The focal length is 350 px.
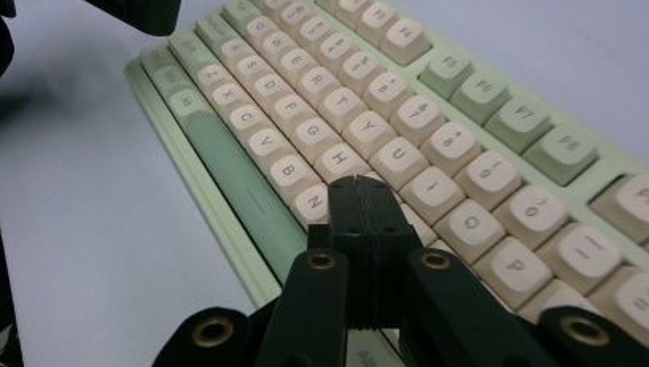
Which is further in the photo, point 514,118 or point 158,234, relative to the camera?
point 158,234

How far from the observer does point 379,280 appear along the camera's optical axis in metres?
0.075

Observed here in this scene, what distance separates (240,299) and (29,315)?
9.9 cm

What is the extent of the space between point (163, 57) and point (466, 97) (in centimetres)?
16.3

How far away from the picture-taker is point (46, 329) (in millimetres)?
151

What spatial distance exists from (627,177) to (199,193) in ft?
0.533

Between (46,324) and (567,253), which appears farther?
(46,324)

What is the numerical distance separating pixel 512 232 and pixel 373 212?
0.211ft

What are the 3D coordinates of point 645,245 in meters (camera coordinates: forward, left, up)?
(0.110, -0.103, -0.020)

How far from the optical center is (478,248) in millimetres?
116

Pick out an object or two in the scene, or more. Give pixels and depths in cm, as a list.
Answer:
- green space bar [231,162]: 15.0 cm

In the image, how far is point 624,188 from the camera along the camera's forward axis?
0.367 feet

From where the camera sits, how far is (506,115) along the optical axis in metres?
0.133

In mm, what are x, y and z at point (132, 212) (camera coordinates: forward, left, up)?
(177, 98, -15)

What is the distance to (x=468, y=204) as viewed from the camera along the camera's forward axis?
123mm

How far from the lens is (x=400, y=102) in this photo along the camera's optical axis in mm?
149

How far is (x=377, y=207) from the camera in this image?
3.37 inches

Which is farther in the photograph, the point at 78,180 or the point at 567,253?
the point at 78,180
